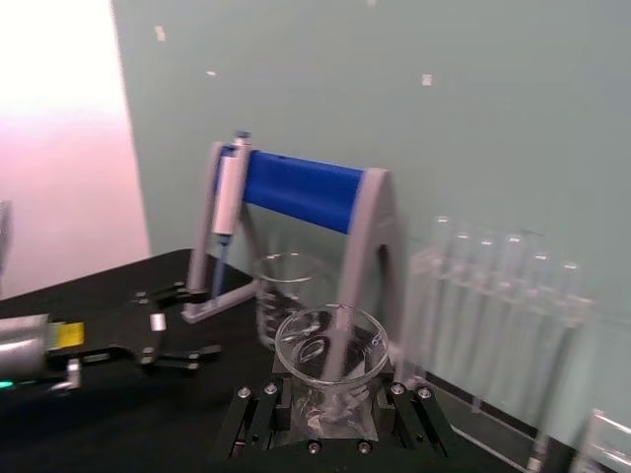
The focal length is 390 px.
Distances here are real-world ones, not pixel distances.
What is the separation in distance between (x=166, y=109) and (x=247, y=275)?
0.41 m

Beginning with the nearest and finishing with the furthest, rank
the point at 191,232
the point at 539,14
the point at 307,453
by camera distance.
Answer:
the point at 307,453 → the point at 539,14 → the point at 191,232

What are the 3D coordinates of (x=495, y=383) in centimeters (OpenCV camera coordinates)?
(21.0, 17.0, 44.5)

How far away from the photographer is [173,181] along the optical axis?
903 millimetres

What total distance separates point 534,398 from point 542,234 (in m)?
0.18

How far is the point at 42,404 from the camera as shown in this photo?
443 millimetres

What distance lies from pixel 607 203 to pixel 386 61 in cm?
26.6

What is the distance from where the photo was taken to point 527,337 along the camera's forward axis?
405 mm

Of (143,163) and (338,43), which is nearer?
(338,43)

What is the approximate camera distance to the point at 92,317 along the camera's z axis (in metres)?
0.37

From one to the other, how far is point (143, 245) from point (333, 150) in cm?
78.3

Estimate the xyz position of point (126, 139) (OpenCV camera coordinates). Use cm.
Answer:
(-47.8, -25.0, 98.9)

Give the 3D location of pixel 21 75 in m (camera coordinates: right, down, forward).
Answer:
(-0.619, -0.343, 0.816)

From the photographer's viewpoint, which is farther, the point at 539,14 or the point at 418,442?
the point at 539,14

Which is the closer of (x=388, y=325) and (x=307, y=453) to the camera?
(x=307, y=453)

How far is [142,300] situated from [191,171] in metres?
0.48

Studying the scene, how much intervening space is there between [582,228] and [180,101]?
0.73m

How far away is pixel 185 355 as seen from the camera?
1.203ft

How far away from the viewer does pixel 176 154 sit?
0.86m

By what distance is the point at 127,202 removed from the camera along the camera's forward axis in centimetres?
104.0

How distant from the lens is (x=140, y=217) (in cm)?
107.5

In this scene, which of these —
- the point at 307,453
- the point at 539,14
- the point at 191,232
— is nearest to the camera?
the point at 307,453

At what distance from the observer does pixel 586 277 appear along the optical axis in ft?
1.17
